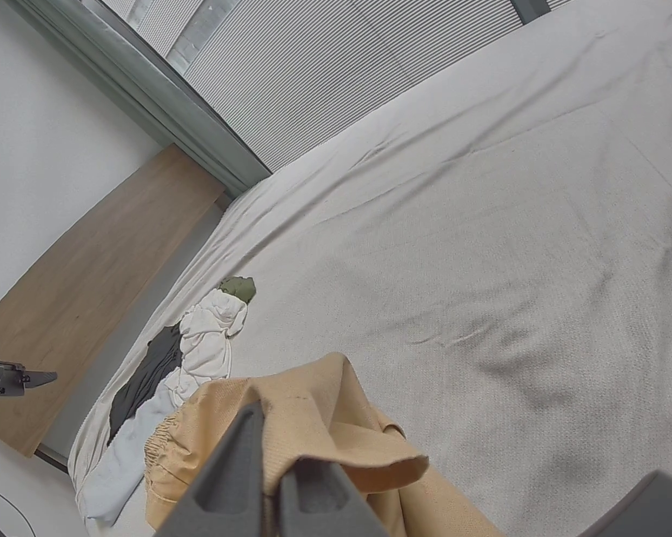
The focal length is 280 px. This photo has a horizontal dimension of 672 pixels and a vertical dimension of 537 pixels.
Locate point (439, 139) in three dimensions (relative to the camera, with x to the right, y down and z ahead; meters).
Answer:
(0.210, -0.244, 0.516)

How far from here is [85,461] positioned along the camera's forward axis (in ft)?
1.545

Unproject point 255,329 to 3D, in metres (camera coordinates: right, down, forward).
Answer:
(-0.138, 0.109, 0.471)

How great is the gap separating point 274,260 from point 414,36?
1.028 m

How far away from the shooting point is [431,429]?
0.698 feet

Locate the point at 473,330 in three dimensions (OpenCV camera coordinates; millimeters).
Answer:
(127, 56, 250)

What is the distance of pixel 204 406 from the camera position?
289 mm

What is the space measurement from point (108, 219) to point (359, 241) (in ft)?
3.473

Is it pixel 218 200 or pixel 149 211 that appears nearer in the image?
pixel 149 211

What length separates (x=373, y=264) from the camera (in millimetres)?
402

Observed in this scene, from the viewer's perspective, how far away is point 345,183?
65.3cm

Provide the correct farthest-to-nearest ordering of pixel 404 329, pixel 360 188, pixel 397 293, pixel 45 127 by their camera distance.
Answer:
1. pixel 45 127
2. pixel 360 188
3. pixel 397 293
4. pixel 404 329

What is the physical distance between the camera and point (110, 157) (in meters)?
1.000

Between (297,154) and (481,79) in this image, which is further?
(297,154)

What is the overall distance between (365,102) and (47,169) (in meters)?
1.428

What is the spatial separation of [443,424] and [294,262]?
1.323ft

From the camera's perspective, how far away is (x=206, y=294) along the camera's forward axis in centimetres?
70.6

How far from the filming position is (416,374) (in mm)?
256

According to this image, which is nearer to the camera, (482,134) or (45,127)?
(482,134)

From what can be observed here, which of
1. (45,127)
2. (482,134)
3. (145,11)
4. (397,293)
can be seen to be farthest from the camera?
(145,11)

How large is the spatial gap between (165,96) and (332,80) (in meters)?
0.781

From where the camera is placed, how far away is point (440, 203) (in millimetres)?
398

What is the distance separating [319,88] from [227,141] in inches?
20.03
